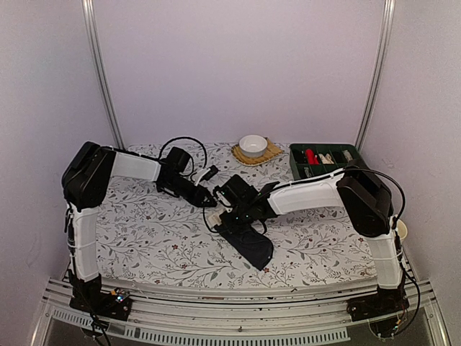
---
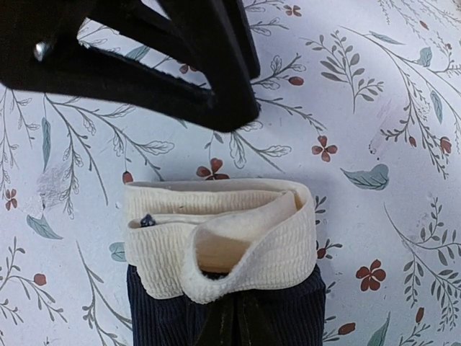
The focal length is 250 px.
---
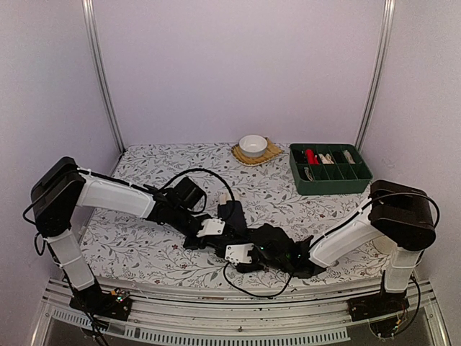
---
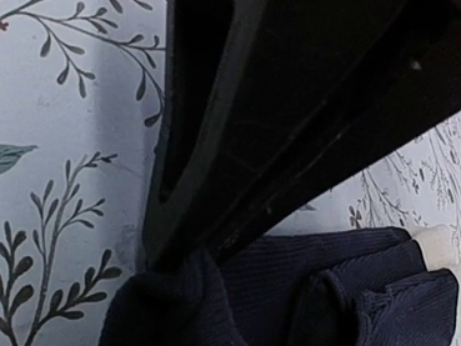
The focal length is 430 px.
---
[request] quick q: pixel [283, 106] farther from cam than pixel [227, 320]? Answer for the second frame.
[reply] yes
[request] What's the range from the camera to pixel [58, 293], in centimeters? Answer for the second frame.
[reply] 10.1
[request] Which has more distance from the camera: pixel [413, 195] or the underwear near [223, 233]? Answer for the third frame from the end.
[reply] pixel [413, 195]
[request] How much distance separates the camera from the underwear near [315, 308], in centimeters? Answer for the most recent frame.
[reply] 15.3
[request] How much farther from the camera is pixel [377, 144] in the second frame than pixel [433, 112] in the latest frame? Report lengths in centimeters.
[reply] 4.3
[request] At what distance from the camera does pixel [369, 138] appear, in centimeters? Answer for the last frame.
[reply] 7.2
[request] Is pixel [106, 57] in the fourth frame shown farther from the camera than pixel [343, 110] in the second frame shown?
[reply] yes
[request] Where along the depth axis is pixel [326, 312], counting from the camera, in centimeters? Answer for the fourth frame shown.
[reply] 15.5
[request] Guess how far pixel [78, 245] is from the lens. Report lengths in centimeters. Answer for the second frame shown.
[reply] 10.6
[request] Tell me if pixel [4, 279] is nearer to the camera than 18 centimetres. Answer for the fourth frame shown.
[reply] yes
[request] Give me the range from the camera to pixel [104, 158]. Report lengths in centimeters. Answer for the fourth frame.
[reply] 13.2
